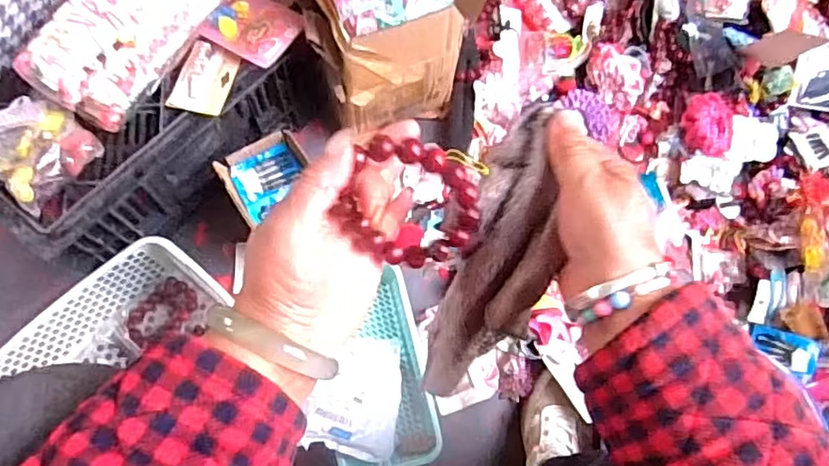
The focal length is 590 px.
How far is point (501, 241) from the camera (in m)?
0.368
